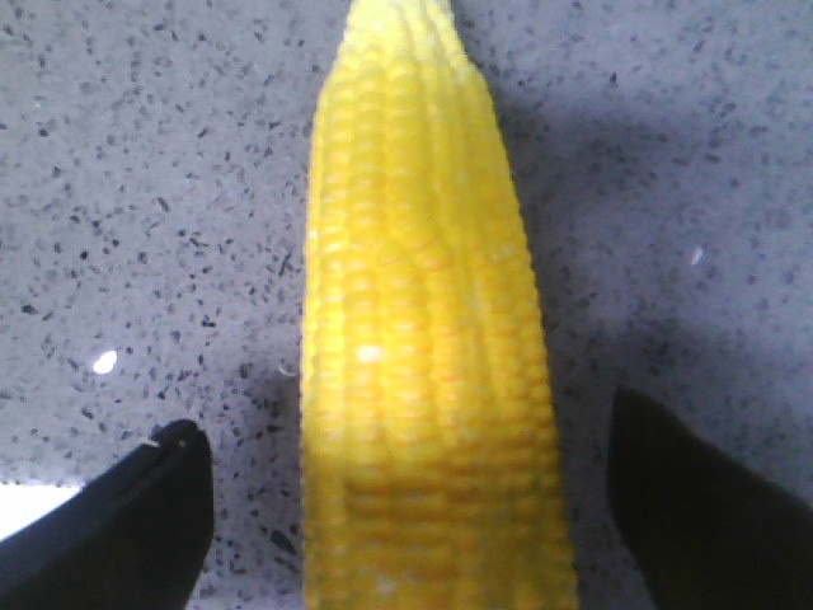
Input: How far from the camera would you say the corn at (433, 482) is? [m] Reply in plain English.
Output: Looks like 0.098 m.
